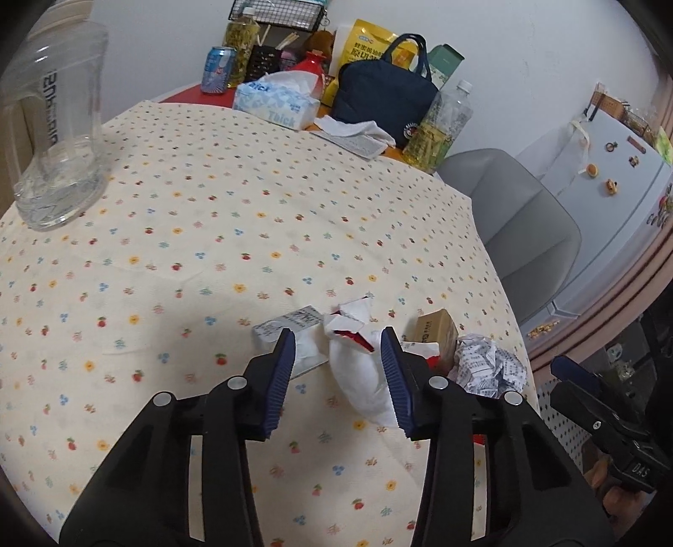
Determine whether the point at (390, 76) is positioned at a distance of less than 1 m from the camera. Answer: yes
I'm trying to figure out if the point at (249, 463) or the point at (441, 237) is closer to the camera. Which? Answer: point at (249, 463)
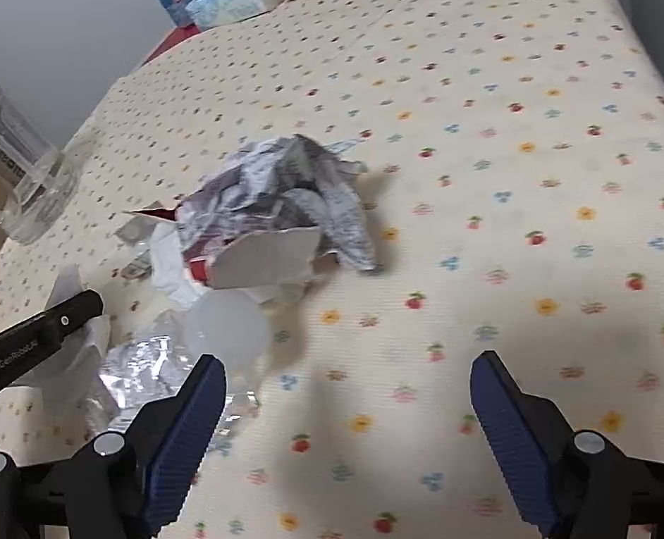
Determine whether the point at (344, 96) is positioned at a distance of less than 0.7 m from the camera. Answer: yes
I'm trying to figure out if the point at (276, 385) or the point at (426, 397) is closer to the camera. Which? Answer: point at (426, 397)
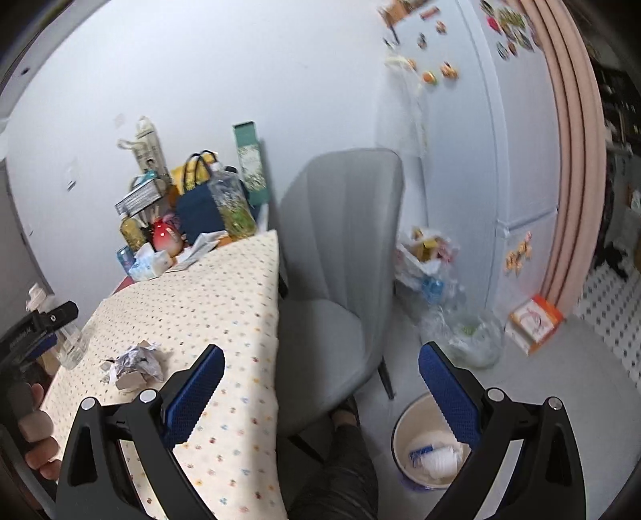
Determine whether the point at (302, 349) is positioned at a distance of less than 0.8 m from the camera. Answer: yes
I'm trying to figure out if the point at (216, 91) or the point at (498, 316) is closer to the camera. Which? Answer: point at (216, 91)
